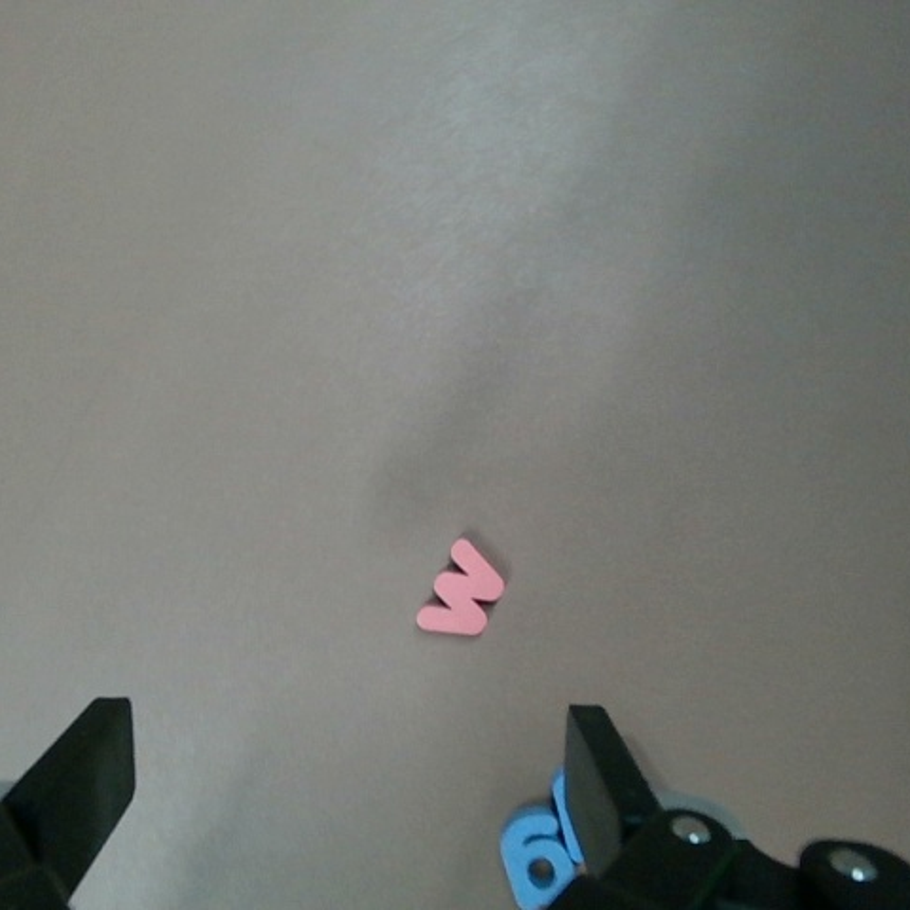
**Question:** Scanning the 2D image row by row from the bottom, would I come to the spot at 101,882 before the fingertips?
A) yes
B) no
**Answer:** A

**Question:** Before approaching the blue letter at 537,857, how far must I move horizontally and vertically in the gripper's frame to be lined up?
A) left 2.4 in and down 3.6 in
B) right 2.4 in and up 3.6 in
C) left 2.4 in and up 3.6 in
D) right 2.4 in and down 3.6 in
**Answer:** D

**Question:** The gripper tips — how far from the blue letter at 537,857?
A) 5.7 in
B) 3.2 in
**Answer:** A

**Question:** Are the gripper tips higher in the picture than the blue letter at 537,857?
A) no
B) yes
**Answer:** B

